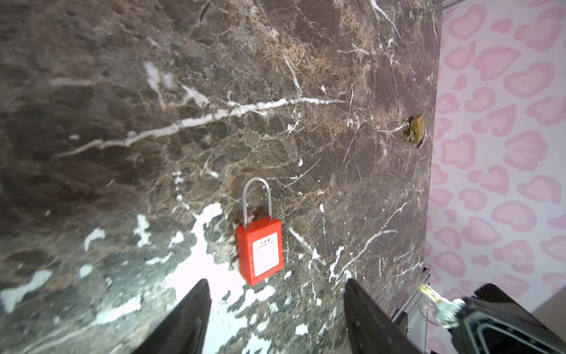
the key located at (442, 309) forward distance from tips along the tool axis: 3 cm.
the key located at (442, 309) alignment move from the gripper axis: Right by 13 cm, then down by 7 cm.
